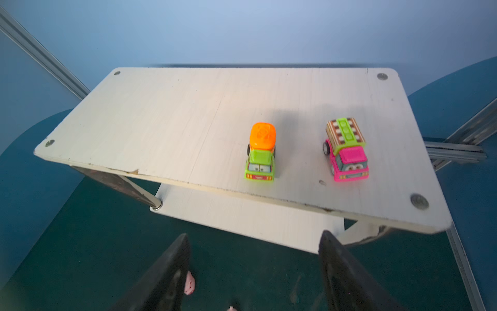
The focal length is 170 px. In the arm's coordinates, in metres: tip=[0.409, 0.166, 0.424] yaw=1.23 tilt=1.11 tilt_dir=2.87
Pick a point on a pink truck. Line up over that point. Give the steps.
Pink truck: at (348, 153)
Where the gripper would land: (272, 272)
Offset right in the picture ~ 0.083 m
Offset up in the picture ~ 0.067 m
Picture right, in the arm's axes = (cos(yaw), sin(yaw)) = (cos(1.23), sin(1.23)) = (0.334, 0.942)
Picture up, in the arm's axes = (-sin(yaw), cos(yaw)) = (-0.942, 0.334)
Move = offset right * picture right + offset up * picture up = 0.083 * (0.334, 0.942) + 0.067 * (-0.942, 0.334) = (-0.035, 0.101) m
New position = tip + move = (0.409, 0.166) + (-0.035, 0.101) = (0.374, 0.267) m
Distance to move = sqrt((-0.035)**2 + 0.101**2) = 0.107 m
Already lined up (within 0.02 m)? 0.107 >= 0.02, so no
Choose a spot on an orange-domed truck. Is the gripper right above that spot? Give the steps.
Orange-domed truck: at (260, 152)
Where the gripper would land: (272, 272)
Offset right in the picture ~ 0.007 m, ignoring height (the point only appears left of the landing spot because of the viewpoint)
Offset up in the picture ~ 0.076 m
Picture right, in the arm's axes = (cos(yaw), sin(yaw)) = (cos(1.23), sin(1.23)) = (0.334, 0.942)
Picture up, in the arm's axes = (-sin(yaw), cos(yaw)) = (-0.942, 0.334)
Move = offset right * picture right + offset up * picture up = 0.007 * (0.334, 0.942) + 0.076 * (-0.942, 0.334) = (-0.069, 0.032) m
New position = tip + move = (0.409, 0.166) + (-0.069, 0.032) = (0.340, 0.198) m
Distance to move = sqrt((-0.069)**2 + 0.032**2) = 0.076 m
Lined up (within 0.02 m)? 0.076 >= 0.02, so no
